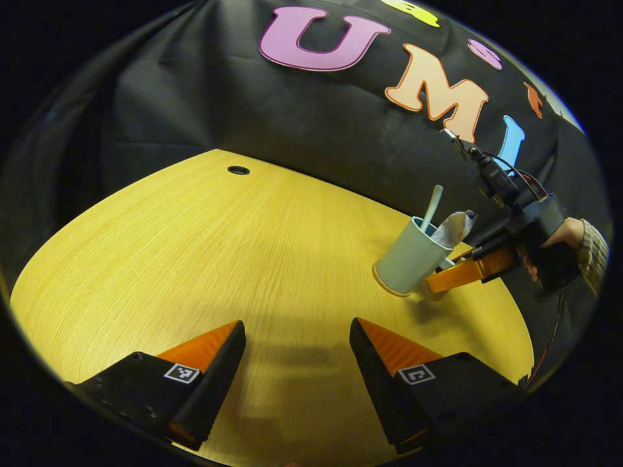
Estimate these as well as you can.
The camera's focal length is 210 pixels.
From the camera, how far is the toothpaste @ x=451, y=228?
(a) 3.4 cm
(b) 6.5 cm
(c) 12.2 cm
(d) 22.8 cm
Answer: d
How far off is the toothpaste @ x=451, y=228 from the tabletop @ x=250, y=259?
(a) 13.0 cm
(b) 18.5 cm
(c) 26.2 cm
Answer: c
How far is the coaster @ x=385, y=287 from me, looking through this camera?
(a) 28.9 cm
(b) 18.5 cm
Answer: a
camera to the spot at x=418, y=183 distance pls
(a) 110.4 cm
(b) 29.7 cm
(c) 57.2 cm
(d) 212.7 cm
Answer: c
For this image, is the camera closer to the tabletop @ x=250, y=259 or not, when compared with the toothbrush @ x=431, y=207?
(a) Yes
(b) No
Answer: a
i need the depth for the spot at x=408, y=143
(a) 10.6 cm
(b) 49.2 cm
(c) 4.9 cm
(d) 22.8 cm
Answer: b
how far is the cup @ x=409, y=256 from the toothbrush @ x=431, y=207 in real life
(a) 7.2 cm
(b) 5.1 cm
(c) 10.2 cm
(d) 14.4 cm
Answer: c
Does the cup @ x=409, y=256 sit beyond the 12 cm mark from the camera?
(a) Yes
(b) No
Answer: a
